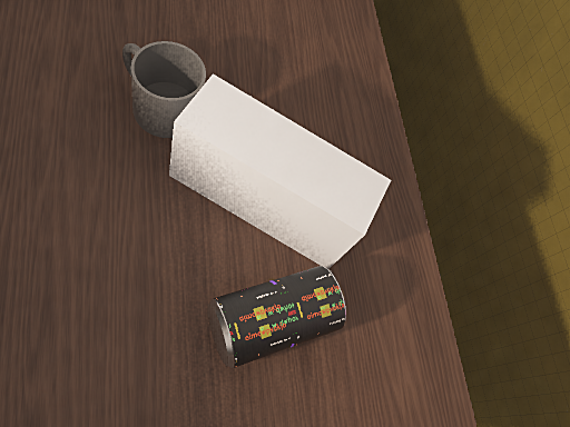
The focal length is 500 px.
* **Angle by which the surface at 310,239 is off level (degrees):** 90
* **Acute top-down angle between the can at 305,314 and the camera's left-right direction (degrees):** 21
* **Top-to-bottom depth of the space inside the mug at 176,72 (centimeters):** 6
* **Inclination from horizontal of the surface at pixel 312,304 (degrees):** 9
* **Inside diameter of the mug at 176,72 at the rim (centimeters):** 7
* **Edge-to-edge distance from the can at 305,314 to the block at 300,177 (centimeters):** 2
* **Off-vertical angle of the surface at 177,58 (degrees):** 0
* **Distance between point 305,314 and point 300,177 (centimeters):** 13
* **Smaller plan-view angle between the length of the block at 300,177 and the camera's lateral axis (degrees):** 28
